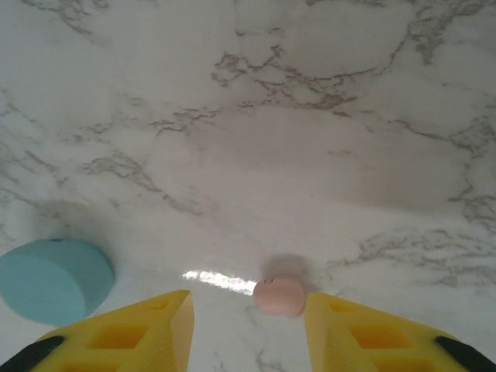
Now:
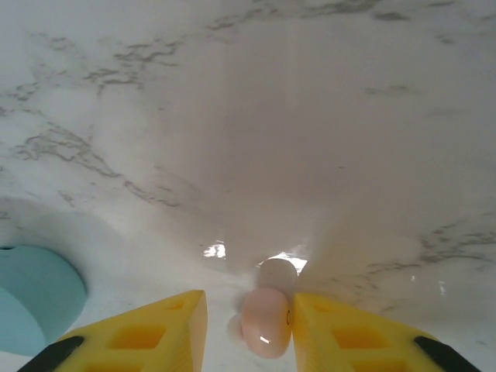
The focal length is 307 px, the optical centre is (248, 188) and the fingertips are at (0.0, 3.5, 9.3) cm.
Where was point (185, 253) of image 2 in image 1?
[201, 250]
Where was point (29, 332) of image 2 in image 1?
[72, 305]
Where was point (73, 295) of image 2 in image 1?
[103, 281]
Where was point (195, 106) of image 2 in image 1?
[223, 150]
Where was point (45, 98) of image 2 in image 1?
[116, 133]
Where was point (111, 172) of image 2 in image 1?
[154, 188]
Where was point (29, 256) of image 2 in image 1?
[72, 247]
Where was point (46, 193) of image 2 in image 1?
[98, 199]
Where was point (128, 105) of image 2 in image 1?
[176, 144]
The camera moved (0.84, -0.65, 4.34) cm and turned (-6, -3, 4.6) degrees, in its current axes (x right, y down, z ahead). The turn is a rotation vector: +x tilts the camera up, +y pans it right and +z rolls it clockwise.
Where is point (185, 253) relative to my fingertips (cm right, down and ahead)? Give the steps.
In image 1: (201, 250)
Lens distortion: small
Without the rotation = (201, 250) rotated by (6, 3, -4.6) degrees = (222, 220)
Disparity in x = 222 − 185 = 37 px
Pixels from centre = 222 − 248 = -26 px
Depth = (focal length × move right − pixels from centre × move ahead) ÷ disparity = (307 × 0.84 − (-26) × 4.34) ÷ 37 = (257.88 − (-112.84)) ÷ 37 = 370.72 ÷ 37 = 10.0 cm
Right of the camera = (x − centre x) × depth ÷ focal length = (185 − 248) × 10.0 ÷ 307 = -2.1 cm
Down from the camera = (y − centre y) × depth ÷ focal length = (253 − 188) × 10.0 ÷ 307 = 2.1 cm
From the fingertips = (right, down, depth) − fingertips = (-2.1, 2.1, 10.0) − (0.0, 3.5, 9.3) = (-2.1, -1.4, 0.7) cm
Is that point where the fingertips would close? maybe
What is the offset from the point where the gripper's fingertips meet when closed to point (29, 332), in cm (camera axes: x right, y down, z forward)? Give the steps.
In image 1: (72, 305)
Lens distortion: small
Without the rotation = (72, 305) rotated by (6, 3, -4.6) degrees = (106, 279)
Disparity in x = 106 − 29 = 77 px
Pixels from centre = 106 − 248 = -142 px
Depth = (focal length × move right − pixels from centre × move ahead) ÷ disparity = (307 × 0.84 − (-142) × 4.34) ÷ 77 = (257.88 − (-616.28)) ÷ 77 = 874.16 ÷ 77 = 11.4 cm
Right of the camera = (x − centre x) × depth ÷ focal length = (29 − 248) × 11.4 ÷ 307 = -8.1 cm
Down from the camera = (y − centre y) × depth ÷ focal length = (332 − 188) × 11.4 ÷ 307 = 5.3 cm
From the fingertips = (right, down, depth) − fingertips = (-8.1, 5.3, 11.4) − (0.0, 3.5, 9.3) = (-8.1, 1.8, 2.1) cm
Is that point where the fingertips would close? no
